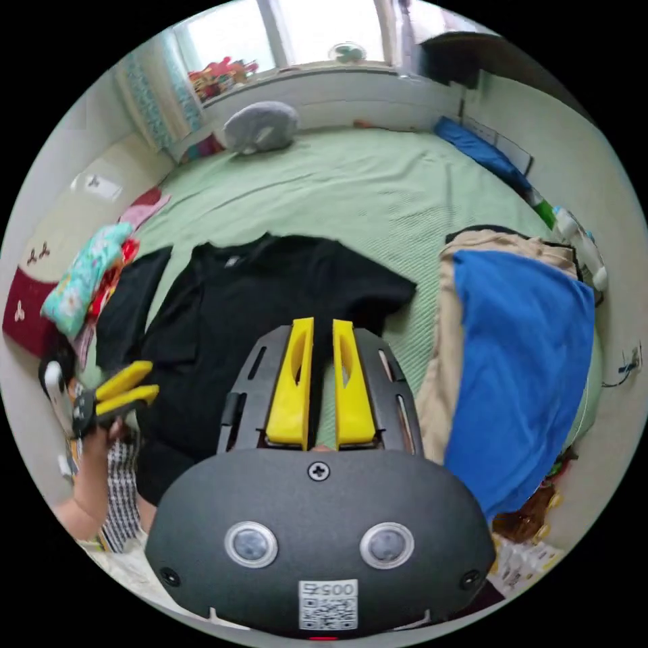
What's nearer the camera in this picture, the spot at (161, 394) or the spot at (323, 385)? Depth-wise, of the spot at (161, 394) and the spot at (323, 385), the nearer is the spot at (323, 385).
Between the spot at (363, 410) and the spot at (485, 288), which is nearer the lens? Of the spot at (485, 288) and the spot at (363, 410), the camera is closer to the spot at (363, 410).
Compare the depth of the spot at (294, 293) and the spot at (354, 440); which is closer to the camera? Between the spot at (294, 293) and the spot at (354, 440), the one more in the foreground is the spot at (354, 440).
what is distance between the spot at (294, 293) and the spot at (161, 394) From the spot at (294, 293) to the spot at (161, 394) it is 349 millimetres.
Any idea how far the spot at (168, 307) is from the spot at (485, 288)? Measured point to point, the spot at (168, 307) and the spot at (485, 288) are 557 millimetres apart.
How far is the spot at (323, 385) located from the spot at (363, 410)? Between the spot at (323, 385) and the spot at (363, 410), the distance is 187 millimetres.
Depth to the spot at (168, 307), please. From the lens, the spot at (168, 307) is about 346 millimetres away.
